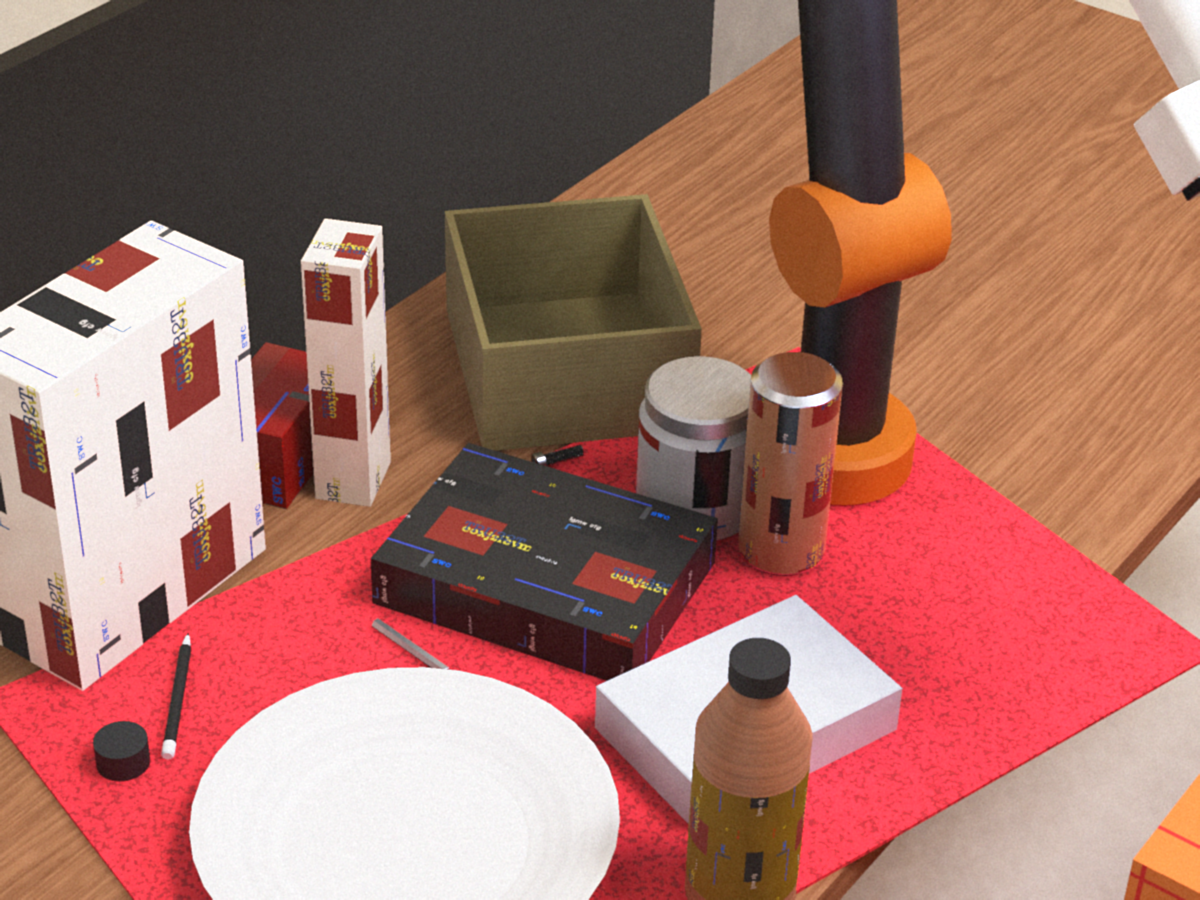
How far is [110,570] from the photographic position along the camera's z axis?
1344 millimetres

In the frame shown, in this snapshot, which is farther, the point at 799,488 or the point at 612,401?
the point at 612,401

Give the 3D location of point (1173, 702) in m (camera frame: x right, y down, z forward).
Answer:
(0.560, 0.247, 2.356)

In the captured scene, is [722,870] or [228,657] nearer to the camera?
[722,870]

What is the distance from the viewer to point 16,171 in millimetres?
1658

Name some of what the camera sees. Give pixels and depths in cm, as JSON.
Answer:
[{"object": "jar", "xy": [695, 438], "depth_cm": 143.1}, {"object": "pen", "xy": [176, 699], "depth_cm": 135.2}]

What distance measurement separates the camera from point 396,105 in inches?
78.22

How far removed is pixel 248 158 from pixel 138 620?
57.2 cm

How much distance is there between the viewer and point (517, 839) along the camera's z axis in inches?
50.28

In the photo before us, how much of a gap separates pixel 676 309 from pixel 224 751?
0.452 m

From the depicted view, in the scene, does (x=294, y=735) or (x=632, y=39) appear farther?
(x=632, y=39)

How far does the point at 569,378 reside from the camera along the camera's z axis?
1.529m

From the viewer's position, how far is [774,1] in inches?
106.40

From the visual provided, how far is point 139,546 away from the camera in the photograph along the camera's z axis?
1.359 metres

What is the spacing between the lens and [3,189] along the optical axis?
165.5cm

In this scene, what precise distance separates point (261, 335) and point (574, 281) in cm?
37.9

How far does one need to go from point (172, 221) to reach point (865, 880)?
86.3cm

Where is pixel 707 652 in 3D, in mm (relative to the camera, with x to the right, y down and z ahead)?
(60, 114, 1354)
